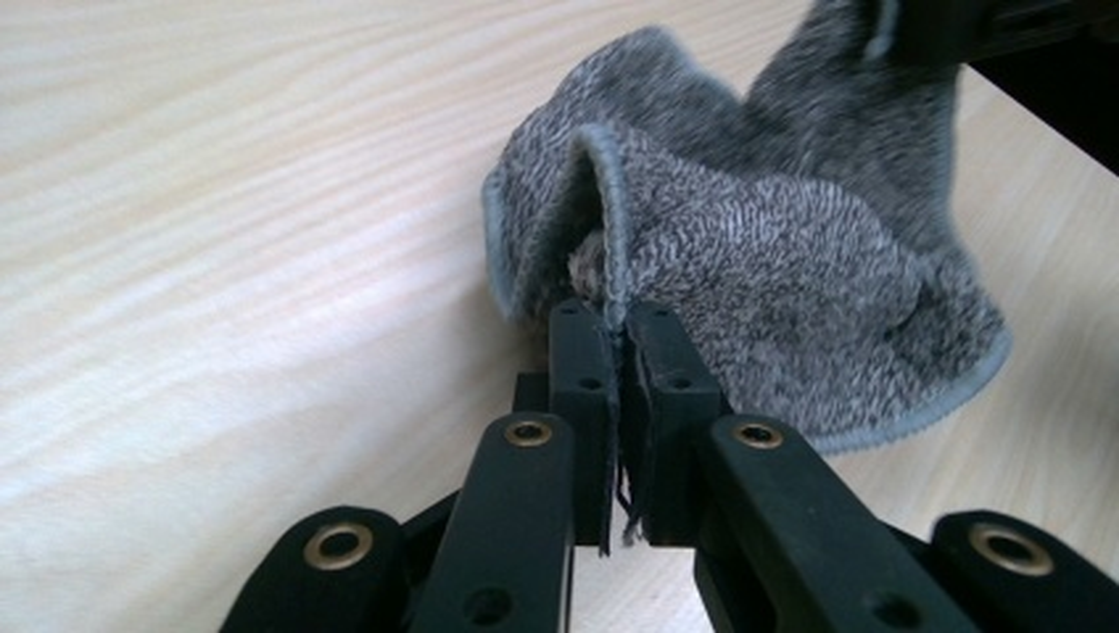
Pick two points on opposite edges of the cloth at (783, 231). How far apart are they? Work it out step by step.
Real span ≈ 12.7 cm
Edge pixels: (492, 289), (948, 199)
Span in pixels = √((948 - 492)² + (289 - 199)²) = 465 px
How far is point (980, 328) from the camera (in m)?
0.138
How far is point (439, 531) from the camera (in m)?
0.070
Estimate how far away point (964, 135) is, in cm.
37.0
